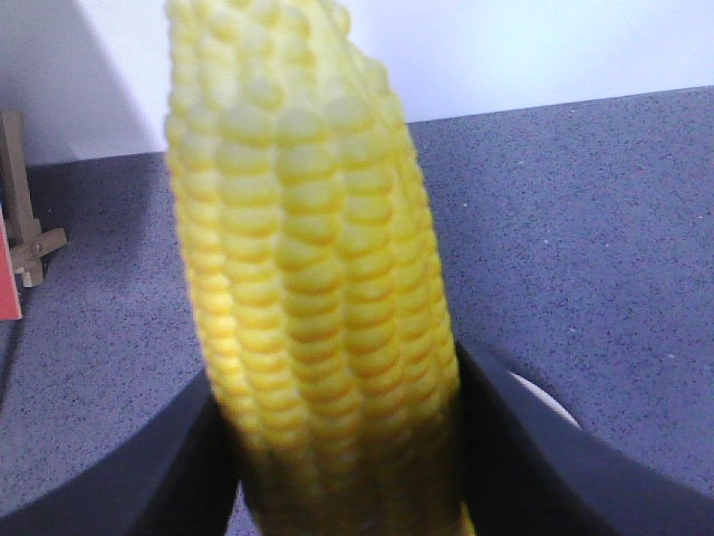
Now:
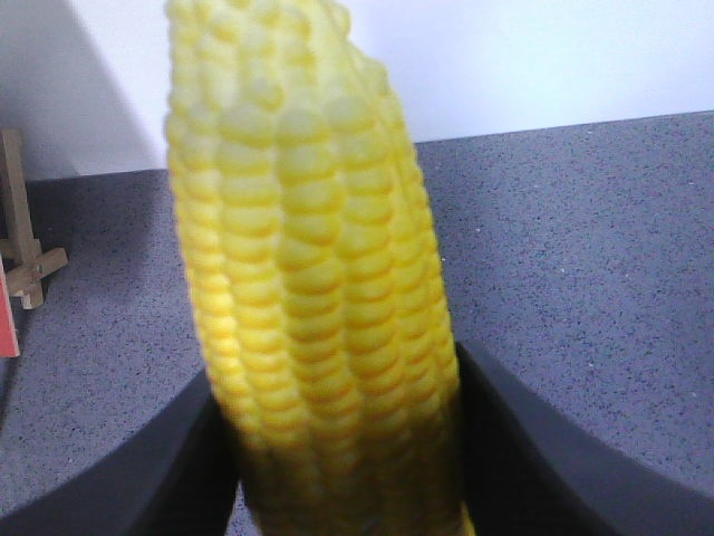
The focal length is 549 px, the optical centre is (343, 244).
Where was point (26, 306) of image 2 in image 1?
[26, 283]
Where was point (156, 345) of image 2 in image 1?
[154, 319]
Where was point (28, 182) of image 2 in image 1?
[28, 165]
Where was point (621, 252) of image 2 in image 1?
[603, 224]
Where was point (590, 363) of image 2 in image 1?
[572, 328]
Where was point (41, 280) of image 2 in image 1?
[41, 259]
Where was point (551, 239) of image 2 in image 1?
[535, 212]
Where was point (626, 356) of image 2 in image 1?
[606, 321]
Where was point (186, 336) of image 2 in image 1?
[183, 310]
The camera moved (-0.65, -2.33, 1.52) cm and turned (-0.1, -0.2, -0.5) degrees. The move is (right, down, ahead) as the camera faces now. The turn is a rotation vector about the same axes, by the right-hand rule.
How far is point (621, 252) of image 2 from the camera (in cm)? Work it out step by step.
Match in image 1: (603, 224)
Lens distortion: small
Without the rotation = (603, 224) rotated by (0.1, 0.2, 0.5) degrees = (606, 225)
Parallax in y = 225 − 252 = -27 px
Pixels from centre = 225 − 244 = -19 px
Depth = (focal length × move down − pixels from centre × move ahead) / parallax = (549 × (-2.33) − (-19) × 1.52) / (-27) = (-1279.17 − (-28.88)) / (-27) = -1250.29 / (-27) = 46.3 cm
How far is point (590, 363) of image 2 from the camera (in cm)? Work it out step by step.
Match in image 1: (572, 328)
Lens distortion: small
Without the rotation = (572, 328) rotated by (0.1, 0.2, 0.5) degrees = (573, 329)
Parallax in y = 329 − 363 = -34 px
Pixels from centre = 329 − 244 = 85 px
Depth = (focal length × move down − pixels from centre × move ahead) / parallax = (549 × (-2.33) − 85 × 1.52) / (-34) = (-1279.17 − 129.2) / (-34) = -1408.37 / (-34) = 41.4 cm
